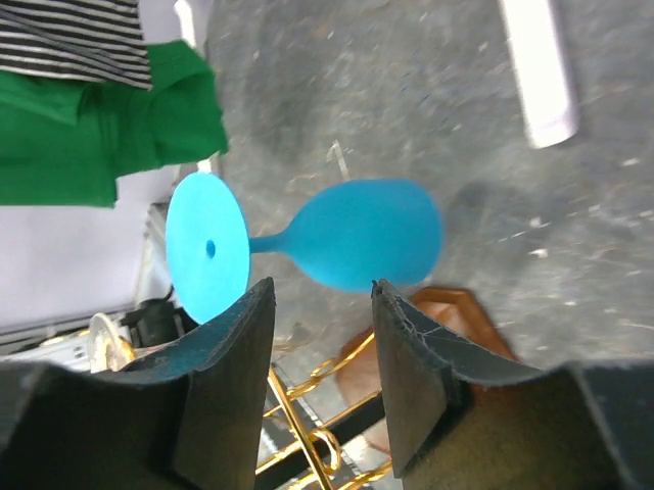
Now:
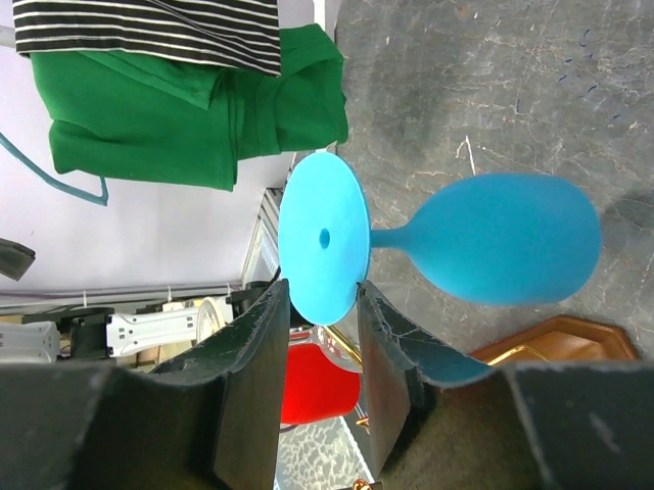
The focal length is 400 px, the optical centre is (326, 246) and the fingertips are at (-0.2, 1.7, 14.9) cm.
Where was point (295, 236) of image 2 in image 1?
[183, 250]
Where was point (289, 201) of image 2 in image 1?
[174, 218]
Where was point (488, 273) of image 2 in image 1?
[360, 263]
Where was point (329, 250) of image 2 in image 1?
[216, 260]
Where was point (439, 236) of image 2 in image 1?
[316, 237]
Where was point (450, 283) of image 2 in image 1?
[329, 276]
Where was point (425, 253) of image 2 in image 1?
[305, 253]
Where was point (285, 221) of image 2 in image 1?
[172, 236]
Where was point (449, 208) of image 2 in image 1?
[321, 212]
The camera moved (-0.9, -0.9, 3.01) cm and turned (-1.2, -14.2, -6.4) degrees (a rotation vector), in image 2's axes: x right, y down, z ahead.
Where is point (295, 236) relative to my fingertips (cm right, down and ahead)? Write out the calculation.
Same point in image 1: (183, 250)
Lens distortion: small
Without the rotation = (183, 250) rotated by (1.2, 14.2, 6.4) degrees = (288, 232)
Disparity in x = 288 - 295 = -7 px, too small to triangulate
Depth ~ 19.1 cm
Right of the camera = (x - centre x) * depth / focal length = (295 - 326) * 19.1 / 400 = -1.5 cm
Down from the camera = (y - centre y) * depth / focal length = (236 - 246) * 19.1 / 400 = -0.5 cm
Offset = (right, down, depth) - fingertips = (-1.5, -0.5, 19.1) - (-0.2, 1.7, 14.9) = (-1.3, -2.2, 4.2) cm
If I closed now, would that point be between the fingertips? no
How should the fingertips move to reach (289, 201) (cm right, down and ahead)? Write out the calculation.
Same point in image 1: (174, 218)
Lens distortion: too large to triangulate
Depth ~ 19.5 cm
Right of the camera = (x - centre x) * depth / focal length = (289 - 326) * 19.5 / 400 = -1.8 cm
Down from the camera = (y - centre y) * depth / focal length = (201 - 246) * 19.5 / 400 = -2.2 cm
Offset = (right, down, depth) - fingertips = (-1.8, -2.2, 19.5) - (-0.2, 1.7, 14.9) = (-1.6, -3.9, 4.6) cm
If I closed now, would that point be between the fingertips? no
